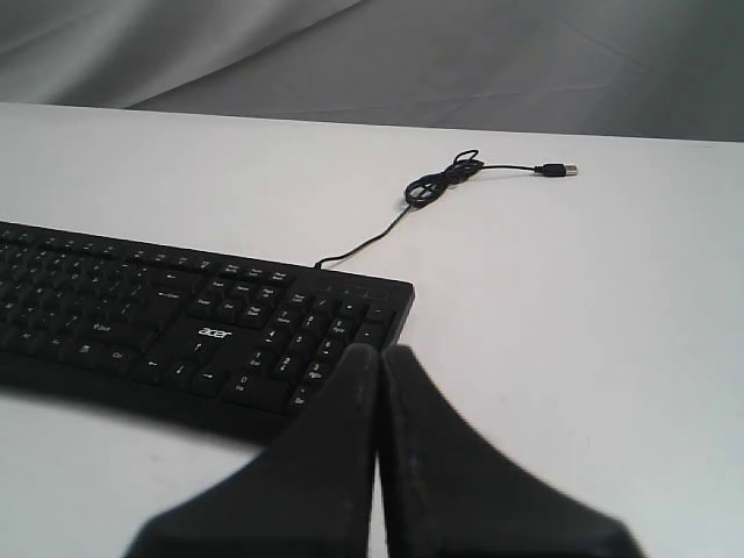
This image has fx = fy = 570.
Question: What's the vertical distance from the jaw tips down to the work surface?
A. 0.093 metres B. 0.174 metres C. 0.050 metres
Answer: B.

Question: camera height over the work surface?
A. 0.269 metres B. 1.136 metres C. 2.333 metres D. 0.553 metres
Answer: A.

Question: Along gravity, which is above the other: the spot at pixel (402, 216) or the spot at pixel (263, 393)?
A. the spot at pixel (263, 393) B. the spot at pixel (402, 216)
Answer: A.

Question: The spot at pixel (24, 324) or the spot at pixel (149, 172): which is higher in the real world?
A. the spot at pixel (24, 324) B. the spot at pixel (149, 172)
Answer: A.

